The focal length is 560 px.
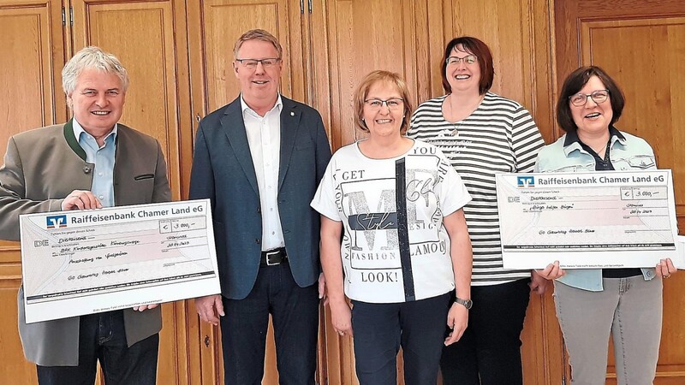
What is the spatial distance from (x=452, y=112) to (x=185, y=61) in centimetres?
131

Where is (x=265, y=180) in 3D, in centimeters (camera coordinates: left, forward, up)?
(29, 209, 5)

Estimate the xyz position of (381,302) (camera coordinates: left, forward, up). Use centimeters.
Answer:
(-13, 183, -36)

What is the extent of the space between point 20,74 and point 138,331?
165 centimetres

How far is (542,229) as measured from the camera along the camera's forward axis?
1.98m

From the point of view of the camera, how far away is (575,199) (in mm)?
1950

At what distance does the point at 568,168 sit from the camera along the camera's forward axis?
6.64ft

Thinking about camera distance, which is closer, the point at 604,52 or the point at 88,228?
the point at 88,228

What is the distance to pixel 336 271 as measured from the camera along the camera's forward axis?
1.95 metres

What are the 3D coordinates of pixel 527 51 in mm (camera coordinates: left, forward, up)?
(-866, 2631, 661)

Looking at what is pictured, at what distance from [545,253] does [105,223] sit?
1.47m

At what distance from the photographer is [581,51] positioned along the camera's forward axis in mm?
2766

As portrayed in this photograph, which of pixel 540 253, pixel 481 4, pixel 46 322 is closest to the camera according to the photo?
pixel 46 322

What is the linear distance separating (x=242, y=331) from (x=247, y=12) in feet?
4.94

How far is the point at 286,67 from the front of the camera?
2.69 metres

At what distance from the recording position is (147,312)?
1838mm

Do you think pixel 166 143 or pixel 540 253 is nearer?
pixel 540 253

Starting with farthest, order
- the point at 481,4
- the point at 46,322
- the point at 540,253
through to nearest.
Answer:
the point at 481,4, the point at 540,253, the point at 46,322

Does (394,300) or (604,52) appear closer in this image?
(394,300)

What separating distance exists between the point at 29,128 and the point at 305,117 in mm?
1473

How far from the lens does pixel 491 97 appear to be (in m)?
2.26

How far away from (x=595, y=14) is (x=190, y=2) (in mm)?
1971

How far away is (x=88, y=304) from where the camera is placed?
170 cm
